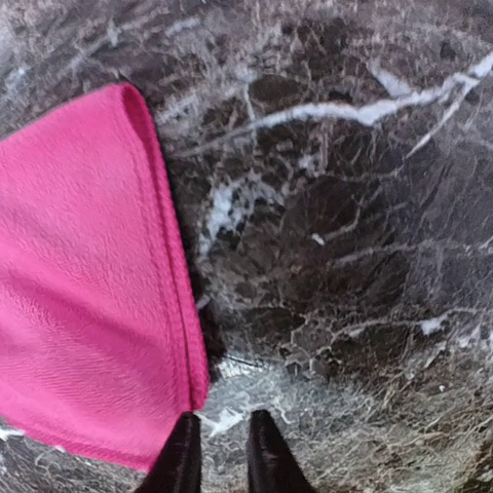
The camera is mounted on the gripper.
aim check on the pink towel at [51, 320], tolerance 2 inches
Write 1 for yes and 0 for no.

0

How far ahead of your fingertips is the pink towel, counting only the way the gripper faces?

around 2.2 inches

